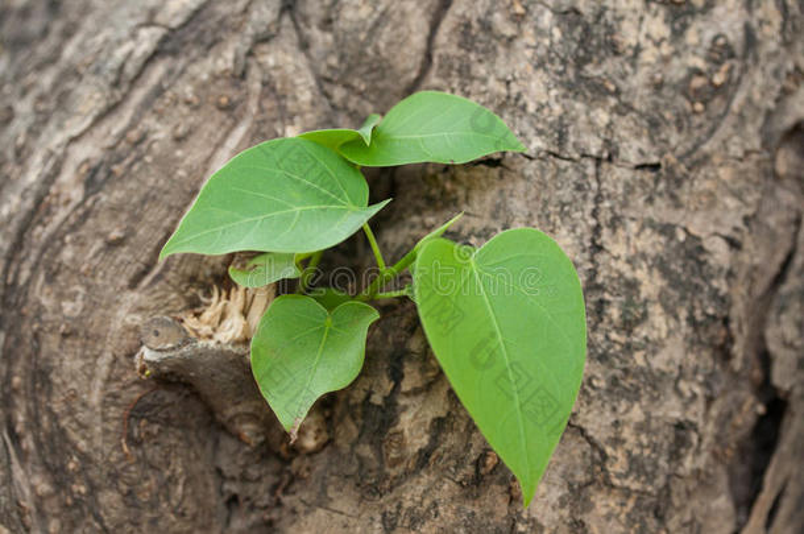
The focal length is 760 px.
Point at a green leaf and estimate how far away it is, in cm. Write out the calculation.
Location: (506, 339)
Edge pixels: (483, 247), (530, 500)
Span in the image = √((530 - 483)² + (500 - 247)²) = 257 px
Actual span ≈ 6.6 cm
Distance = focal length × actual span / span in the image = 760 × 6.6 / 257 = 19.5 cm
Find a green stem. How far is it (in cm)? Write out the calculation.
Location: (386, 276)
Edge pixels: (357, 299), (415, 252)
Span in the image = √((415 - 357)² + (299 - 252)²) = 75 px
Actual span ≈ 2.3 cm
Distance = focal length × actual span / span in the image = 760 × 2.3 / 75 = 23.3 cm
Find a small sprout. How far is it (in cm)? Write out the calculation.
Location: (451, 285)
Edge pixels: (226, 166), (577, 392)
Span in the image = √((577 - 226)² + (392 - 166)²) = 417 px
Actual span ≈ 11.3 cm
Distance = focal length × actual span / span in the image = 760 × 11.3 / 417 = 20.6 cm
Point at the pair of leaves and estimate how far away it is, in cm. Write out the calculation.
Location: (326, 181)
Edge pixels: (160, 255), (494, 115)
Span in the image = √((494 - 160)² + (255 - 115)²) = 362 px
Actual span ≈ 10.3 cm
Distance = focal length × actual span / span in the image = 760 × 10.3 / 362 = 21.6 cm
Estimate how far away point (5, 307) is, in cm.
25.4
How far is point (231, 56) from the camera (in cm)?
27.4
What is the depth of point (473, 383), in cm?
18.8
